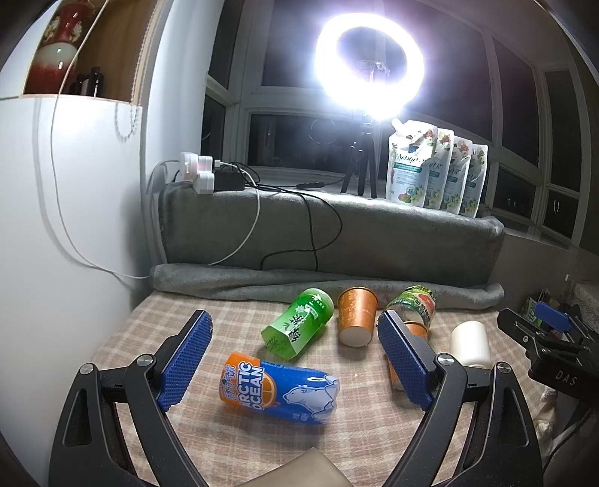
[INFO] more remote of the surface at [400, 407] and the surface at [242, 295]: surface at [242, 295]
[INFO] more remote of the surface at [481, 289] and the surface at [205, 154]: surface at [205, 154]
[INFO] camera depth of the surface at [334, 56] (cm): 37.8
[INFO] the surface at [141, 199] range from camera (cm): 42.4
[INFO] camera-to-surface at [252, 208] distance (cm): 42.3
